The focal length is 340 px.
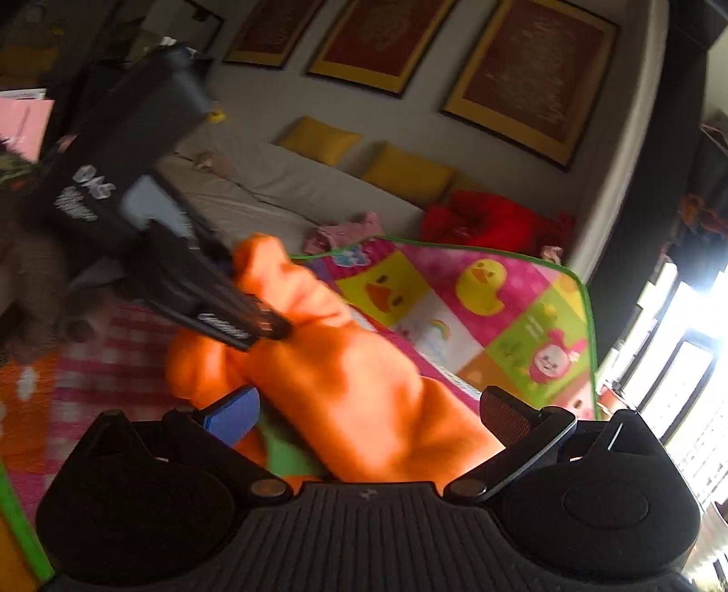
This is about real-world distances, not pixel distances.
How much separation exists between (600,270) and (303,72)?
6.430 ft

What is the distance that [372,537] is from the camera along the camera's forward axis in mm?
43

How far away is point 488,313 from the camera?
67.1cm

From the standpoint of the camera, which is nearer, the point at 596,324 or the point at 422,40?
the point at 596,324

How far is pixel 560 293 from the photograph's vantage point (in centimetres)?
61.5

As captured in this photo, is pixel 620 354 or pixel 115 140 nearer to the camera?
pixel 115 140

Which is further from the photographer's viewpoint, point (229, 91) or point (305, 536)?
point (229, 91)

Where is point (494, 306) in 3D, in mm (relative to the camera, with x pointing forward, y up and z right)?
(667, 6, 258)

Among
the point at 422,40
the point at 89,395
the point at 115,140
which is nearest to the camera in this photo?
the point at 115,140

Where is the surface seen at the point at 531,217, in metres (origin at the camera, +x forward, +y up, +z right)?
(1.110, 0.334, 0.595)

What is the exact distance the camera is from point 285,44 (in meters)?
1.746

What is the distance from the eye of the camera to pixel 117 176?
83 millimetres

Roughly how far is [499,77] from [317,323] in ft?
5.715

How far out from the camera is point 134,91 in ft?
0.220

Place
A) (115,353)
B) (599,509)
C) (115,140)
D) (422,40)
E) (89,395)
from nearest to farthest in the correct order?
(599,509) → (115,140) → (89,395) → (115,353) → (422,40)

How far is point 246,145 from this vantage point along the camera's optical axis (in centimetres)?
173.1

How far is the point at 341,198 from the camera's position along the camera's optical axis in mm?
1471

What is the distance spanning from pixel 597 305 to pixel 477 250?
64.7 cm

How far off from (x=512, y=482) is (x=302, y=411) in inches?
5.62

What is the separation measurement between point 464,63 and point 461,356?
1.571m

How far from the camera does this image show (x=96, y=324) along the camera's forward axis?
0.217m

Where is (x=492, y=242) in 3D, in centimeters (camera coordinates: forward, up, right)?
(107.9, 22.4, 41.9)

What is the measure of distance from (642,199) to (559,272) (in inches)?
29.13
